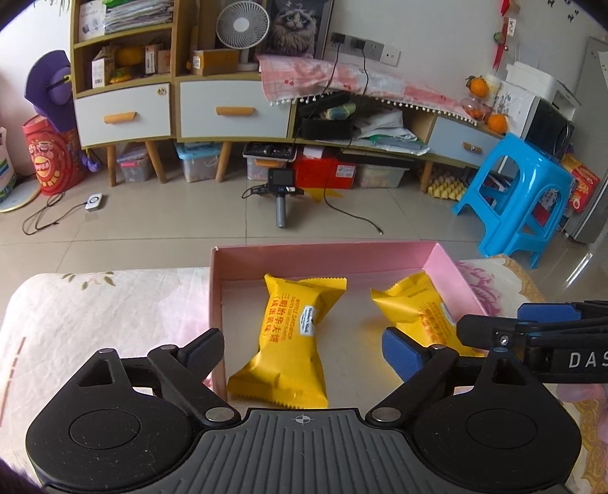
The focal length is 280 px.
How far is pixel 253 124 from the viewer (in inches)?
33.57

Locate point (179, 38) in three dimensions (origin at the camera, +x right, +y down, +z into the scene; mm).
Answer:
(-388, -695, 609)

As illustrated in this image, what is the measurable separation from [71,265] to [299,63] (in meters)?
0.972

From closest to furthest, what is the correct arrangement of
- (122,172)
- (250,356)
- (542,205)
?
(250,356) < (122,172) < (542,205)

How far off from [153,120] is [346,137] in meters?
0.670

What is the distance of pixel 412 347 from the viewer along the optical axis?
0.109 meters

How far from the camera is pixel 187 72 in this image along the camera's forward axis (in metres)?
0.716

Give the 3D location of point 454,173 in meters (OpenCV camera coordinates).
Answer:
(0.772, -0.458, 1.265)

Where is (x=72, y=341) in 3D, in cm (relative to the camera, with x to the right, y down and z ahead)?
(-22.5, 7.7, 19.8)

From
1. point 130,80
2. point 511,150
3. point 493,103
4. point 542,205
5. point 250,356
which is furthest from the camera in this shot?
point 542,205

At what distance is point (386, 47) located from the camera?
36.21 inches

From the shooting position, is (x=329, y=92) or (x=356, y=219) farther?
(x=356, y=219)

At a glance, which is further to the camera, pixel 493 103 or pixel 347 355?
pixel 493 103

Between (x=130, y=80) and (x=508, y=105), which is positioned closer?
(x=130, y=80)

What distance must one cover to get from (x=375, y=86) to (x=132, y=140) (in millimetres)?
865

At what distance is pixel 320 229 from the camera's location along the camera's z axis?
90.7 cm

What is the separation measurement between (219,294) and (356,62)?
1.145m

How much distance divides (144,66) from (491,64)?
157.9cm

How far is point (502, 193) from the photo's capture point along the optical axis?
1116 mm

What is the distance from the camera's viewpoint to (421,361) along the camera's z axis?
3.88 inches

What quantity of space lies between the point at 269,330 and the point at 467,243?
3.492 feet

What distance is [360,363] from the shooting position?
23.8cm

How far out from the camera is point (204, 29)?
66.5 cm
